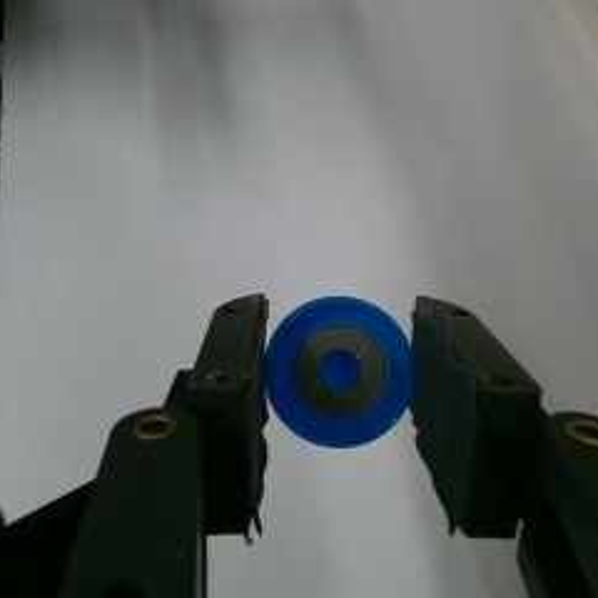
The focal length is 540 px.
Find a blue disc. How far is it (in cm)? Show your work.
Pixel: (335, 330)
Edge pixels: (340, 297), (340, 447)
Apparent size = 447 − 297 = 150 px
Physical size ≈ 2.4 cm
Depth = focal length × physical size ÷ apparent size = 540 × 2.4 ÷ 150 = 8.6 cm
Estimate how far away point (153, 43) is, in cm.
28.8
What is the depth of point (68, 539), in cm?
6.2
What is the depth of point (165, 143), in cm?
25.6
